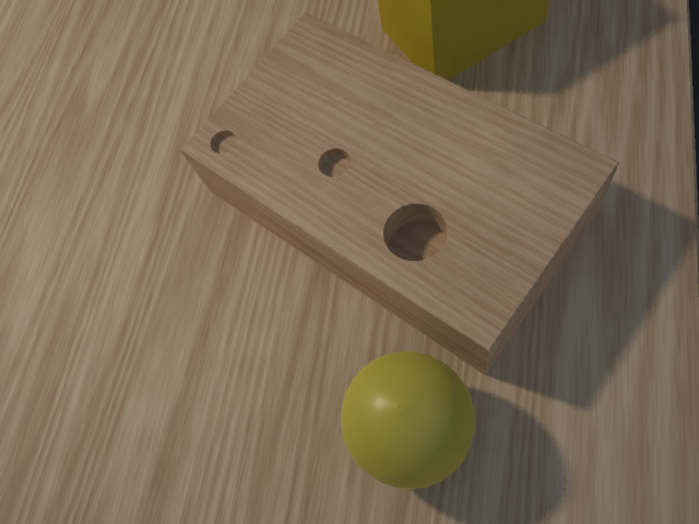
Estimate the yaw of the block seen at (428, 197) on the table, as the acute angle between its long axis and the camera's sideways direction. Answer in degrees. 38
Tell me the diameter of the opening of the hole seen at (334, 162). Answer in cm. 1.7
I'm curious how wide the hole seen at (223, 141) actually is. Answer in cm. 1.5
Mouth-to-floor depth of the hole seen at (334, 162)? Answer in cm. 0.7
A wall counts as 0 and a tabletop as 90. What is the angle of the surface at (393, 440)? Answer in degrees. 65
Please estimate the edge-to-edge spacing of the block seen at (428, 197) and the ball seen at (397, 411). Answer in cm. 1.3
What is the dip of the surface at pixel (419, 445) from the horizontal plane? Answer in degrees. 35
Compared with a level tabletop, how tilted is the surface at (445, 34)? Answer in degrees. 90
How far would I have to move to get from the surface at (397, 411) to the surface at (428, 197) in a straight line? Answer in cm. 10.6
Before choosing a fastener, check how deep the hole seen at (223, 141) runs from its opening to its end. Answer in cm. 0.4
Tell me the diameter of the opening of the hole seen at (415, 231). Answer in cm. 3.0
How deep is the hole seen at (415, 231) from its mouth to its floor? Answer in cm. 1.9
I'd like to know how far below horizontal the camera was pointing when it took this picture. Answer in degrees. 65
